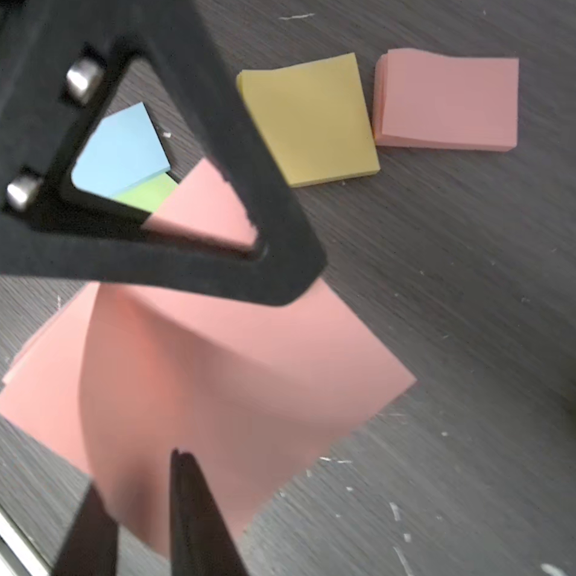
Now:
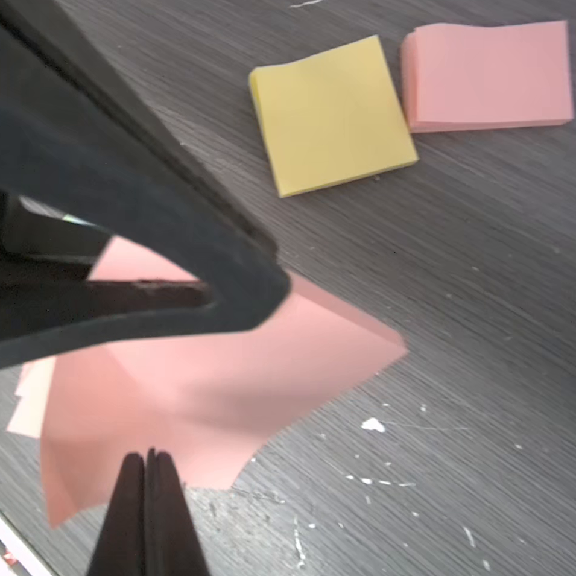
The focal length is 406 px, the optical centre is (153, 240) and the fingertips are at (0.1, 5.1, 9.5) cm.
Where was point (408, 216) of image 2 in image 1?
[367, 220]
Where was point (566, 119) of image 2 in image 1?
[510, 147]
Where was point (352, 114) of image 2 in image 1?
[326, 122]
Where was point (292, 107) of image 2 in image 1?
[274, 110]
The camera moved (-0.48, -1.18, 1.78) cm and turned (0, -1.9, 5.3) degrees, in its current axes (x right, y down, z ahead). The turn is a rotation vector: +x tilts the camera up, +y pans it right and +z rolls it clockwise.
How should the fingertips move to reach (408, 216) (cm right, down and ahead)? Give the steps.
Same point in image 1: (367, 220)
Lens distortion: small
With the camera's turn undone = (367, 220) rotated by (0, 1.9, -5.3) degrees = (382, 199)
Disparity in x = 382 - 408 = -26 px
Pixels from centre = 382 - 153 = 229 px
Depth = (focal length · move right - pixels from centre · move ahead) / disparity = (406 · (-0.48) - 229 · 1.78) / (-26) = (-194.88 - 407.62) / (-26) = -602.5 / (-26) = 23.2 cm
Right of the camera = (x - centre x) · depth / focal length = (408 - 153) · 23.2 / 406 = 14.6 cm
Down from the camera = (y - centre y) · depth / focal length = (216 - 240) · 23.2 / 406 = -1.4 cm
From the fingertips = (right, down, depth) - fingertips = (14.6, -1.4, 23.2) - (0.1, 5.1, 9.5) = (14.5, -6.5, 13.7) cm
Would closing now pinch that exact spot? no
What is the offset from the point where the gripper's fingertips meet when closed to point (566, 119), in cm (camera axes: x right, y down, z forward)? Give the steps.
Same point in image 1: (510, 147)
Lens distortion: small
With the camera's turn undone = (510, 147) rotated by (0, 1.9, -5.3) degrees = (524, 110)
Disparity in x = 524 - 566 = -42 px
Pixels from centre = 524 - 153 = 371 px
Depth = (focal length · move right - pixels from centre · move ahead) / disparity = (406 · (-0.48) - 371 · 1.78) / (-42) = (-194.88 - 660.38) / (-42) = -855.26 / (-42) = 20.4 cm
Right of the camera ≈ 20.8 cm
Down from the camera ≈ -5.7 cm
From the fingertips = (right, down, depth) - fingertips = (20.8, -5.7, 20.4) - (0.1, 5.1, 9.5) = (20.7, -10.8, 10.9) cm
Would closing now pinch that exact spot? no
